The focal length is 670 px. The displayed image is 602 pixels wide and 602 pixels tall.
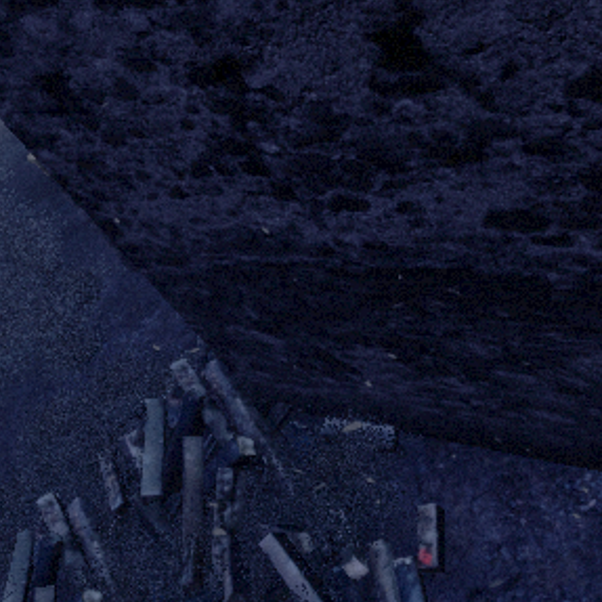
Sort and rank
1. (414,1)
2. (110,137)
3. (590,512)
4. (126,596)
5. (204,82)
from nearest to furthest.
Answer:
(414,1), (204,82), (110,137), (590,512), (126,596)

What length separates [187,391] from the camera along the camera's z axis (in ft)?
21.9

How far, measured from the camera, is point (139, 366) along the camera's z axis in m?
8.09

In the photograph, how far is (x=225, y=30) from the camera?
10.1 feet

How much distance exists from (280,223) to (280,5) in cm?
151

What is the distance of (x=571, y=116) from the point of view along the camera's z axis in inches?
106

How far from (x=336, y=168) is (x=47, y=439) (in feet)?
18.9

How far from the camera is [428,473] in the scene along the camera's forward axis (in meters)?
5.76

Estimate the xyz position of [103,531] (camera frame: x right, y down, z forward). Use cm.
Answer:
(-196, 229, 646)

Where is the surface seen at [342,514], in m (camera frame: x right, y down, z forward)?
(0.35, 1.85, 5.73)

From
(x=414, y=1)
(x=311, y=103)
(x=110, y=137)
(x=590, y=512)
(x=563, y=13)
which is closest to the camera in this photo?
(x=563, y=13)

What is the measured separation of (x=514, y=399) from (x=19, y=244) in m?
9.26

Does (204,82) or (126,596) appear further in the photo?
(126,596)

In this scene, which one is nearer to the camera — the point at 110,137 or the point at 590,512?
the point at 110,137

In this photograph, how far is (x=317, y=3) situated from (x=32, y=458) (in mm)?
6838

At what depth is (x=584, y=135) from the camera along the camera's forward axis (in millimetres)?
2736

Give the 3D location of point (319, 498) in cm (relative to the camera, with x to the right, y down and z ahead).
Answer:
(15, 171, 573)

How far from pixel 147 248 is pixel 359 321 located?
179 cm

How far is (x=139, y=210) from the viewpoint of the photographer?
4.81 m

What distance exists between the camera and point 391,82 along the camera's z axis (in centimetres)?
290

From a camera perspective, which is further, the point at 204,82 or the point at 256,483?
the point at 256,483

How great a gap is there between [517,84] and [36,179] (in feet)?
43.0

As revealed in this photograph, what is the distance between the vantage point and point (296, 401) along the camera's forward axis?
659cm
